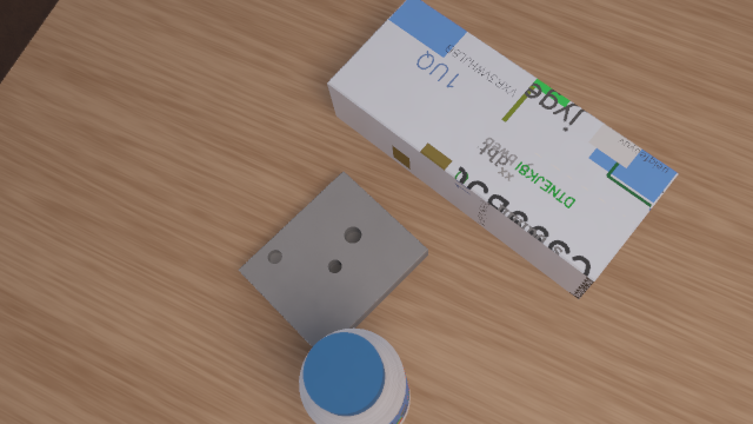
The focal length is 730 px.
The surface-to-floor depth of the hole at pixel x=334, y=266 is 1.0 cm.
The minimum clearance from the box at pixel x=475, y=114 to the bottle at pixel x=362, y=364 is 8.5 cm.
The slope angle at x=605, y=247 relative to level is 0°.
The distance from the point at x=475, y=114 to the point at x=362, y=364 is 15.4 cm.
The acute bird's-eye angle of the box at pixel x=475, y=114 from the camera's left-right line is 41°.
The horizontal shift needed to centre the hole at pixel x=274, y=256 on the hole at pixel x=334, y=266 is 3.2 cm.
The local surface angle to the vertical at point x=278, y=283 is 90°.
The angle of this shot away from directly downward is 20°.
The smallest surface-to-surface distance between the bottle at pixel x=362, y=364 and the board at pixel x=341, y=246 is 0.7 cm.
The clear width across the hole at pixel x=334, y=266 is 0.7 cm.
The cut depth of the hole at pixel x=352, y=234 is 1.0 cm.
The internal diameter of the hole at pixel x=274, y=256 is 0.8 cm.
